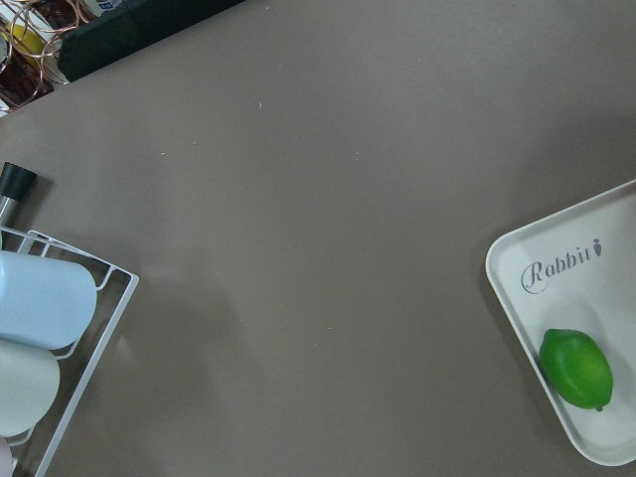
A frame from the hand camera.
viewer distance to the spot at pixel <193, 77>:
20.7 inches
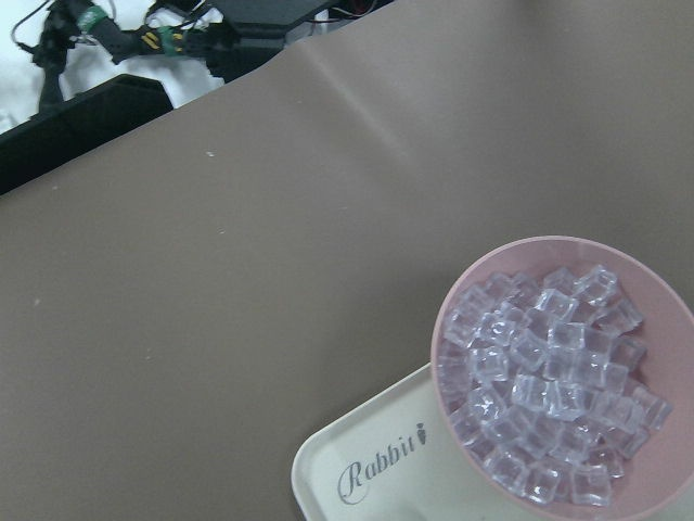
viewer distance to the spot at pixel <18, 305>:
18.6 inches
